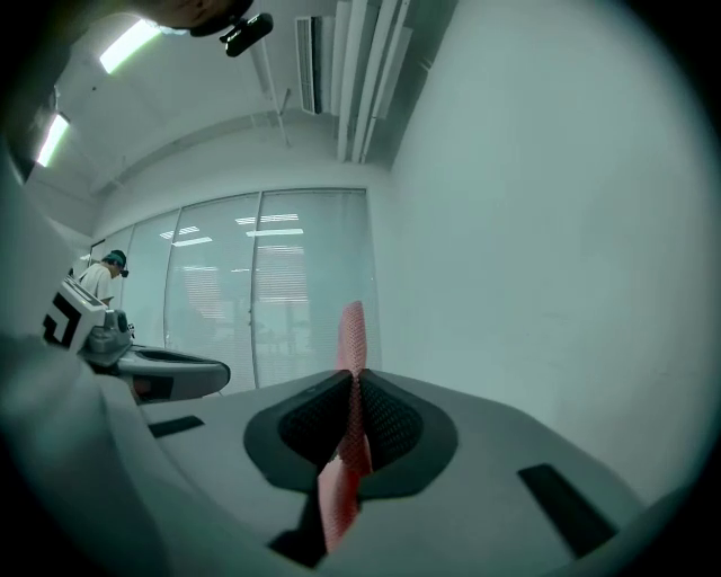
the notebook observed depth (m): Not found.
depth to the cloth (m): 0.13
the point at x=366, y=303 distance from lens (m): 1.44
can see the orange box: Nope.
